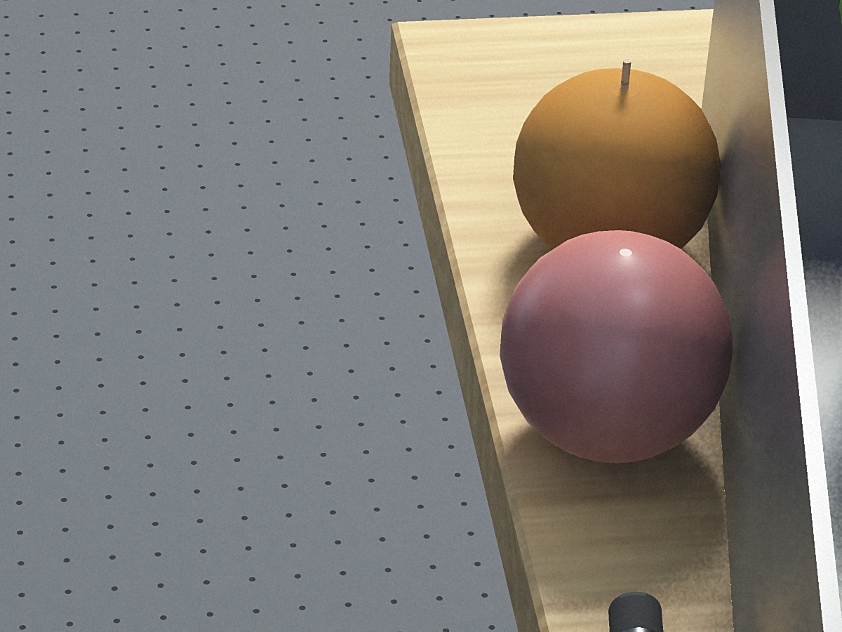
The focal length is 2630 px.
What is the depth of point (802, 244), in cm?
85.2
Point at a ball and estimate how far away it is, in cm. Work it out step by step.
Location: (616, 346)
Edges: (500, 346), (732, 346)
Apparent span = 732 - 500 = 232 px
True span ~ 6.5 cm
Depth = focal length * true span / apparent span = 2630 * 6.5 / 232 = 73.7 cm
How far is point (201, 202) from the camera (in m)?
2.061
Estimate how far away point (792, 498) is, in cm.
60.6
